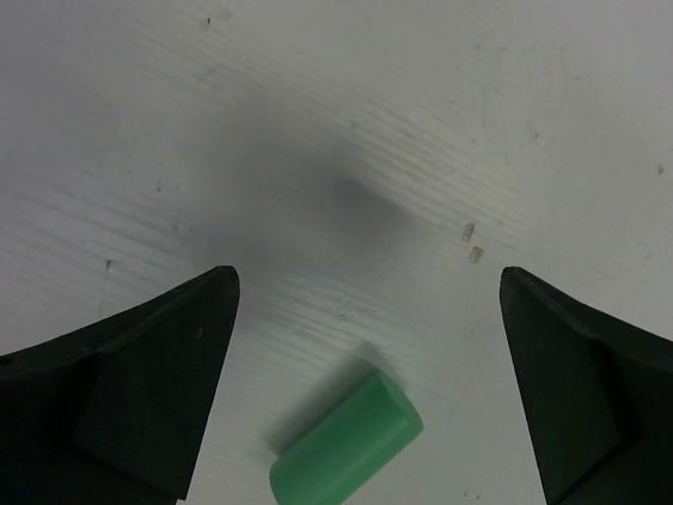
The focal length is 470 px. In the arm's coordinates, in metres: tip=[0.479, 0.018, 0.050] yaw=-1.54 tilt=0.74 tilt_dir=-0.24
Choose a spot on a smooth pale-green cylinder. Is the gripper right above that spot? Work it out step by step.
Smooth pale-green cylinder: pixel (319, 472)
Going straight down, the gripper lands at: (342, 266)
Offset right in the image ≈ -0.013 m
Offset up in the image ≈ -0.082 m
Image right, in the arm's axes = (cos(yaw), sin(yaw)) = (cos(-1.54), sin(-1.54)) = (0.031, -1.000)
Image up, in the arm's axes = (-sin(yaw), cos(yaw)) = (1.000, 0.031)
Move = offset right × image right + offset up × image up = -0.013 × (0.031, -1.000) + (-0.082) × (1.000, 0.031) = (-0.082, 0.010) m
Target = tip + move = (0.479, 0.018) + (-0.082, 0.010) = (0.397, 0.028) m
Length of the move = √((-0.082)² + 0.010²) = 0.083 m
Lined up (within 0.02 m)? 0.083 ≥ 0.02, so no
